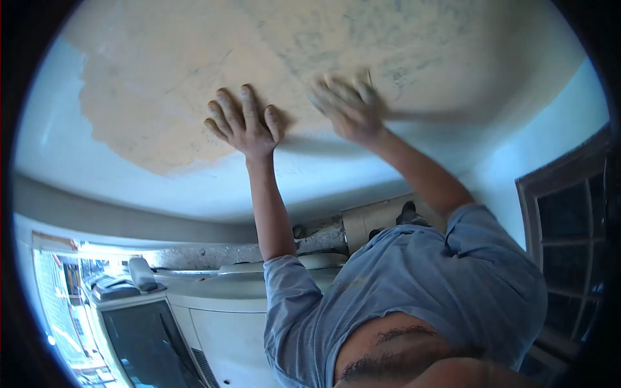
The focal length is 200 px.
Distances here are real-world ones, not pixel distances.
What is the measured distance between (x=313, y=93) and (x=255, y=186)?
0.687 ft

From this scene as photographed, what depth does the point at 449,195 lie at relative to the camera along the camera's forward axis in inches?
12.52

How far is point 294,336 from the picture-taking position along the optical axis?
0.235 meters

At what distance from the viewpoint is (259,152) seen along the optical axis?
0.332 meters

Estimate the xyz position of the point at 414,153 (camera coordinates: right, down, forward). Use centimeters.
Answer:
(18.3, -7.7, 33.5)

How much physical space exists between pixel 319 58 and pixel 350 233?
54.81 inches

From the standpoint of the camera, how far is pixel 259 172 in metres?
0.361

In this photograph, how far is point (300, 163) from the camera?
1.722ft

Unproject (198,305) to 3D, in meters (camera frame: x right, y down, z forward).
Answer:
(-0.595, 0.557, 0.745)

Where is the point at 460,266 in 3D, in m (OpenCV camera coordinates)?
(0.177, 0.088, 0.186)

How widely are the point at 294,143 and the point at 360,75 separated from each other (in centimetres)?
21.2

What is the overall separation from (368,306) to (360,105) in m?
0.298

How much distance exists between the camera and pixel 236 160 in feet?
1.399

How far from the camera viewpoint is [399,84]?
27.3 centimetres

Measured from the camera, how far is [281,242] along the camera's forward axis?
40.1 cm

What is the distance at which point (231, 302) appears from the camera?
746 millimetres

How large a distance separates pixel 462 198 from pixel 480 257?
6.80 inches
